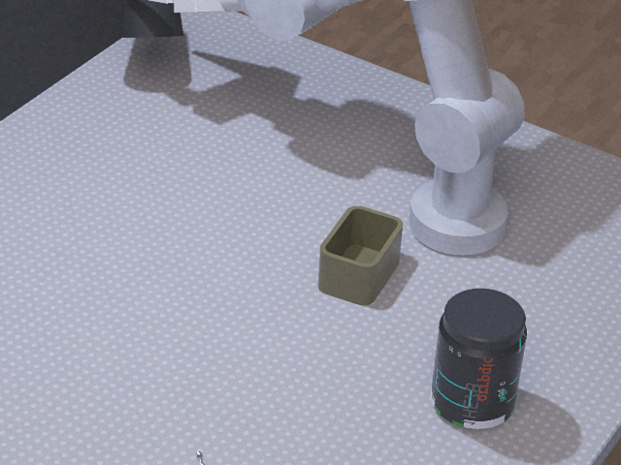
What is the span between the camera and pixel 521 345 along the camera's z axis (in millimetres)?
1585

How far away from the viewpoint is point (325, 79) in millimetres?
2121

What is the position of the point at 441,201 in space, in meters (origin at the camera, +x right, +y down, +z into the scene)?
(0.147, -0.034, 1.840)

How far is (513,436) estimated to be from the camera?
64.22 inches

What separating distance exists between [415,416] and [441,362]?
7.3 cm

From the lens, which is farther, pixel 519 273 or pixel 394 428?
pixel 519 273

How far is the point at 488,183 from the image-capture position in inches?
71.96

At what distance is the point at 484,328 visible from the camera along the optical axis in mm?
1573

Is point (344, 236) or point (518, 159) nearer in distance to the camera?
point (344, 236)

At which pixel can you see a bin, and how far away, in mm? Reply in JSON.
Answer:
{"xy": [360, 255], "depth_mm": 1839}

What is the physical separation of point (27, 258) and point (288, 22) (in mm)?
388

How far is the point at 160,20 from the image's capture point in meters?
1.994

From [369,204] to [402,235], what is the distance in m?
0.067

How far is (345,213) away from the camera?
1.813m

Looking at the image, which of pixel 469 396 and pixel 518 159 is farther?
pixel 518 159

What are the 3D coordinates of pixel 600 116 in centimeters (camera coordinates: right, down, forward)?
(60.8, -24.3, 344.4)

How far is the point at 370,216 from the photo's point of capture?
5.976 ft

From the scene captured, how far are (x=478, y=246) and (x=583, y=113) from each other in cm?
167.5
